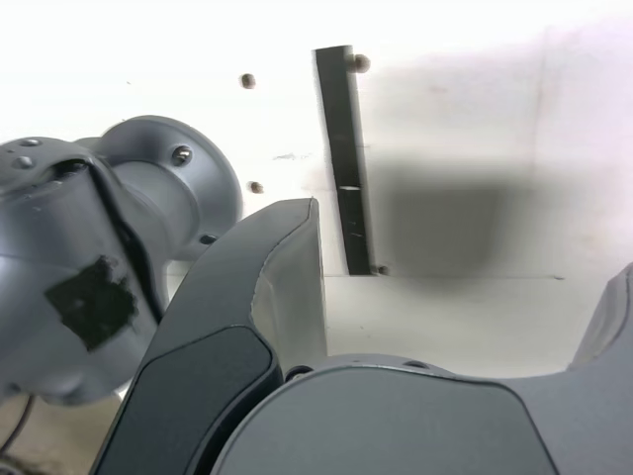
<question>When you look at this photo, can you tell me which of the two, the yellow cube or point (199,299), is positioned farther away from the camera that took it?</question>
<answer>No yellow cube in view.</answer>
